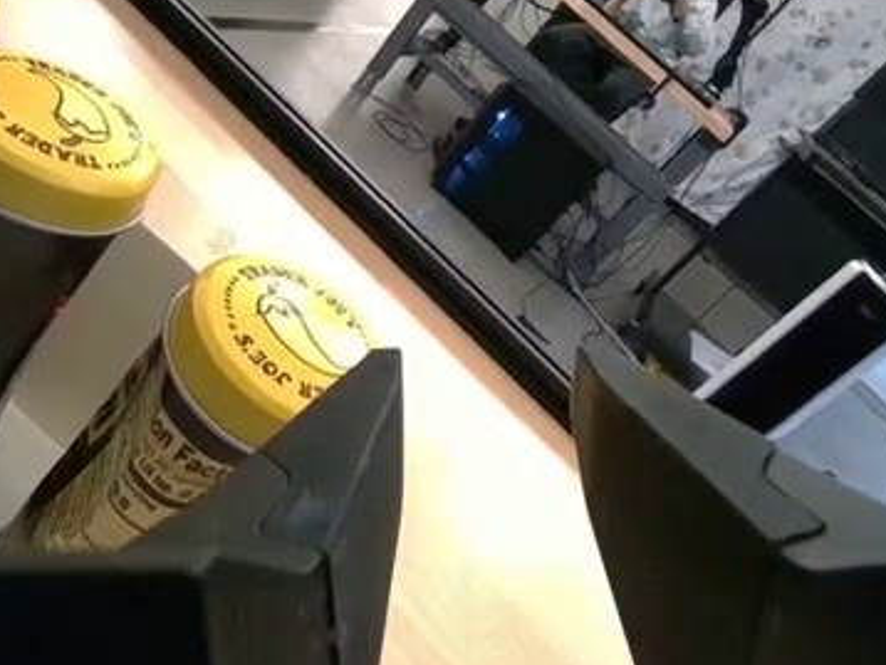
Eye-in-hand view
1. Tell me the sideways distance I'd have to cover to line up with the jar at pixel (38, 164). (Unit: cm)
Left 8.6 centimeters.
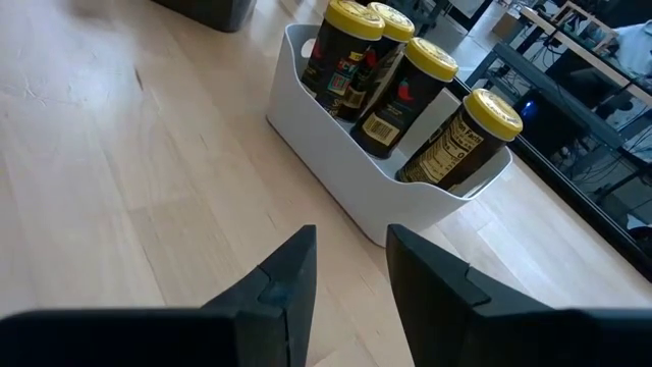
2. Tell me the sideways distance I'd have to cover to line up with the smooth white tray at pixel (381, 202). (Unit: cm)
Right 3.0 centimeters.
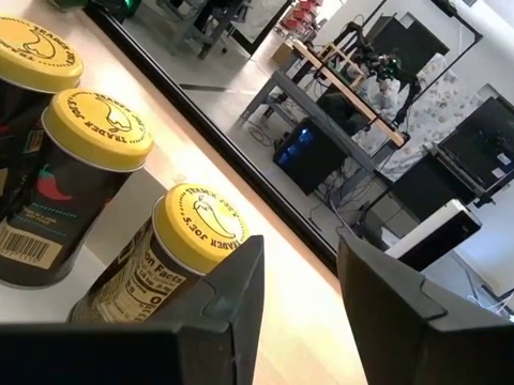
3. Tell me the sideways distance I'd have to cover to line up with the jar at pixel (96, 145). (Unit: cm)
Left 8.9 centimeters.
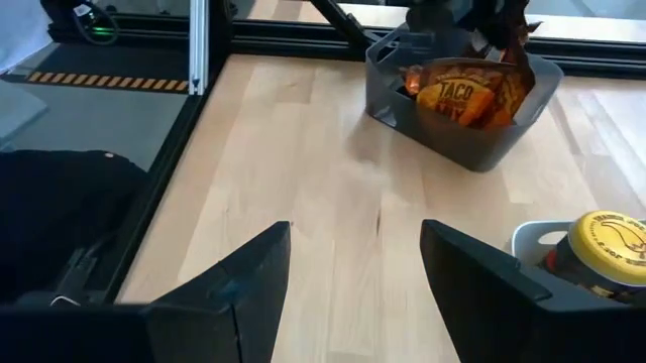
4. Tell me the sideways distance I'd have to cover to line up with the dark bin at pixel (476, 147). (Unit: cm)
Right 15.8 centimeters.
